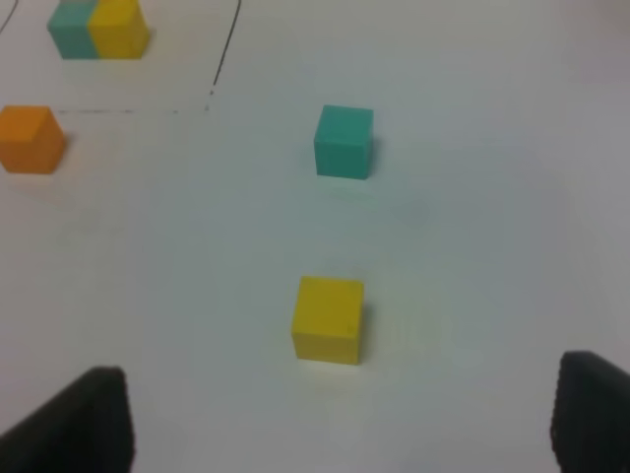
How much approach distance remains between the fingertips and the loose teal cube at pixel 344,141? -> 30.2 centimetres
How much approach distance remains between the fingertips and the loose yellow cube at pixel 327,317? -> 18.1 centimetres
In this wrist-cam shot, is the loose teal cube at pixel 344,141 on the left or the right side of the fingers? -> Right
